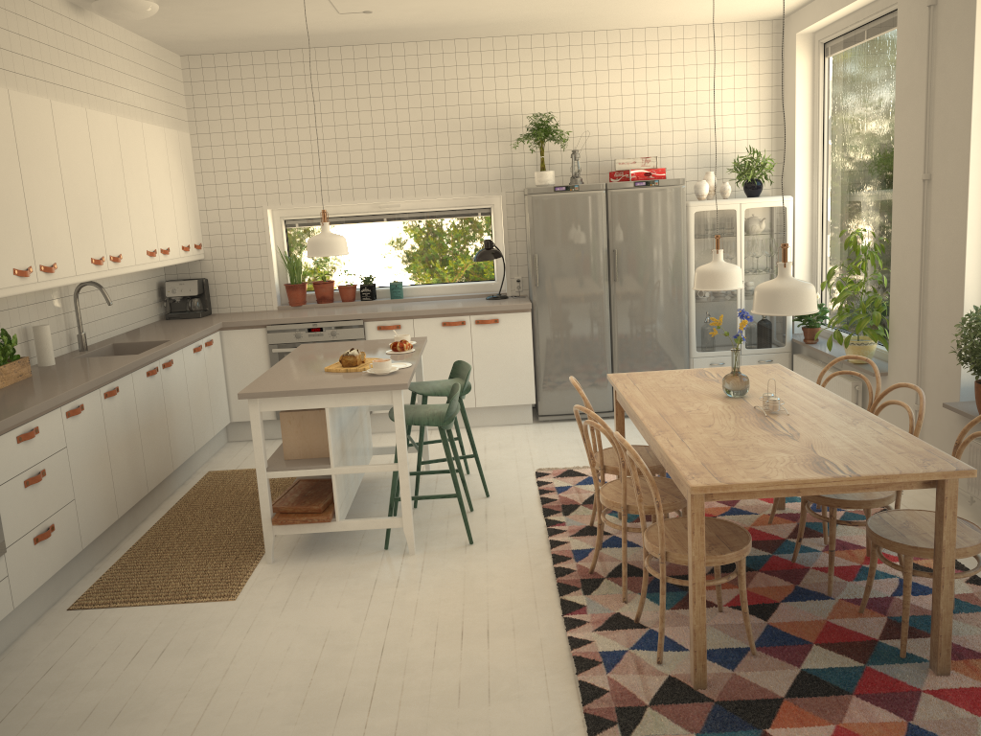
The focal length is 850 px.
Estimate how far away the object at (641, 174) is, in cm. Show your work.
Edges: (609, 176), (665, 173)
Actual size ≈ 42.2 cm
Size in pixels = sqrt((665 - 609)^2 + (176 - 173)^2) = 56 px
Depth = focal length * actual size / size in pixels = 850 * 42.2 / 56 = 640.5 cm
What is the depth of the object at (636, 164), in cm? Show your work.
Edges: (615, 164), (657, 162)
Actual size ≈ 31.3 cm
Size in pixels = sqrt((657 - 615)^2 + (164 - 162)^2) = 42 px
Depth = focal length * actual size / size in pixels = 850 * 31.3 / 42 = 633.5 cm
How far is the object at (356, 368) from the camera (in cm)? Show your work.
Edges: (324, 370), (388, 361)
Actual size ≈ 33.7 cm
Size in pixels = sqrt((388 - 324)^2 + (370 - 361)^2) = 65 px
Depth = focal length * actual size / size in pixels = 850 * 33.7 / 65 = 440.7 cm
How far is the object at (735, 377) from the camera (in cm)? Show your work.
Edges: (721, 315), (741, 397)
Actual size ≈ 36.9 cm
Size in pixels = sqrt((741 - 721)^2 + (397 - 315)^2) = 84 px
Depth = focal length * actual size / size in pixels = 850 * 36.9 / 84 = 373.4 cm
